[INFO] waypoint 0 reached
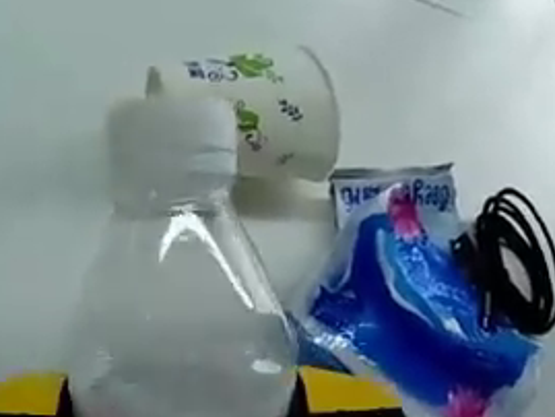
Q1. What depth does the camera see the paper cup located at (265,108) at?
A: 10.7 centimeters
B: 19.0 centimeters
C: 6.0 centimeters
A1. B: 19.0 centimeters

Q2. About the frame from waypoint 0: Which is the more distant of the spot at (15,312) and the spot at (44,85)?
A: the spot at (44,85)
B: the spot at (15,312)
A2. A: the spot at (44,85)

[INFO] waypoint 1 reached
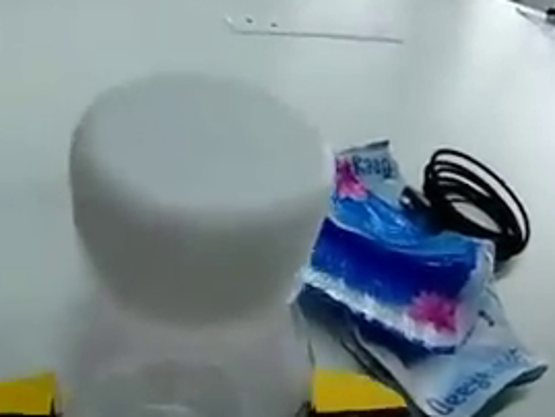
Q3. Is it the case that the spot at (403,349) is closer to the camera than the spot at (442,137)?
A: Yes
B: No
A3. A: Yes

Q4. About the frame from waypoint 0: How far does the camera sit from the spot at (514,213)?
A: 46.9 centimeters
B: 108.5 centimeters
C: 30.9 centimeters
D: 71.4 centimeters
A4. C: 30.9 centimeters

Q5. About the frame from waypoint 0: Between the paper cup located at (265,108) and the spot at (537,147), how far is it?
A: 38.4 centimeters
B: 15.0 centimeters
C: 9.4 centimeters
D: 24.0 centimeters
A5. A: 38.4 centimeters

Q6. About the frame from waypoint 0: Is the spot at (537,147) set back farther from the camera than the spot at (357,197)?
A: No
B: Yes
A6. B: Yes

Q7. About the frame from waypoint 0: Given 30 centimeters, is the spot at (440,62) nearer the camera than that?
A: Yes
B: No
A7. B: No

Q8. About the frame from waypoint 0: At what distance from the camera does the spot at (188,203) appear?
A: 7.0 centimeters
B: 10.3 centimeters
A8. B: 10.3 centimeters

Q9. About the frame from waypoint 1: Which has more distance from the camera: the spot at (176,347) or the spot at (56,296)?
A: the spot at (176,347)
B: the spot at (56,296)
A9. B: the spot at (56,296)

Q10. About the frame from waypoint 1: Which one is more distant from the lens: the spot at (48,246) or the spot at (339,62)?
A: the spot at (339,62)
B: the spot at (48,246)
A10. A: the spot at (339,62)

